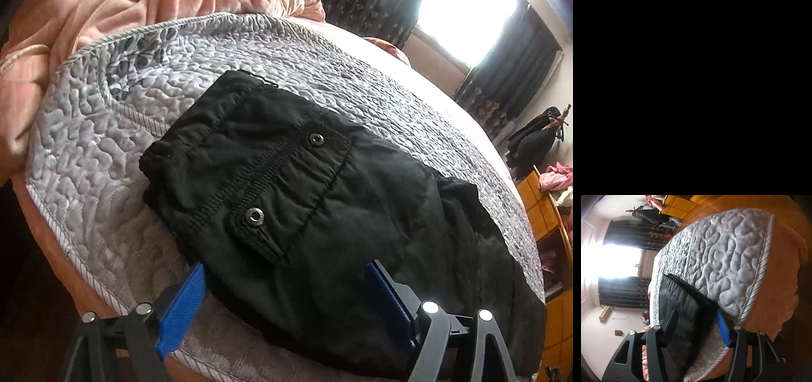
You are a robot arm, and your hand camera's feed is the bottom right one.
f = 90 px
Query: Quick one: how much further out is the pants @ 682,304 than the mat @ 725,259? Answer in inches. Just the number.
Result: 2.2
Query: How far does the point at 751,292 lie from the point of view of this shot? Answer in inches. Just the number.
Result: 3.4
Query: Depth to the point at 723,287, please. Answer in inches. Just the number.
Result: 4.7
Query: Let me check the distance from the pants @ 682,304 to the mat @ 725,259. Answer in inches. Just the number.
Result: 4.4
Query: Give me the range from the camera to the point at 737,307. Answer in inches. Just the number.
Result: 3.9
